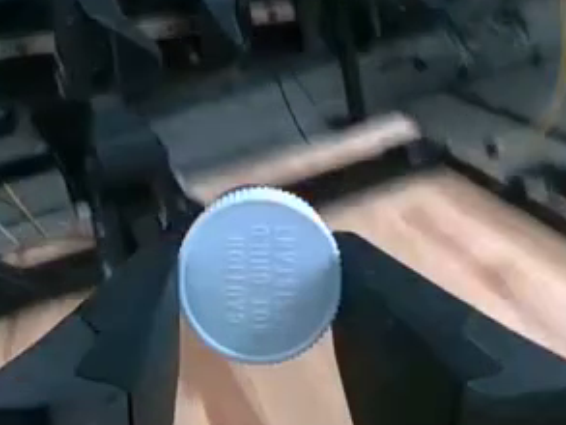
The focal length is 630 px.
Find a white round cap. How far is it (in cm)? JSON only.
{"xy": [259, 252], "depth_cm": 9.4}
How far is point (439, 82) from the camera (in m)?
3.402
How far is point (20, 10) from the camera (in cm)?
32.8
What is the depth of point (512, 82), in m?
3.151
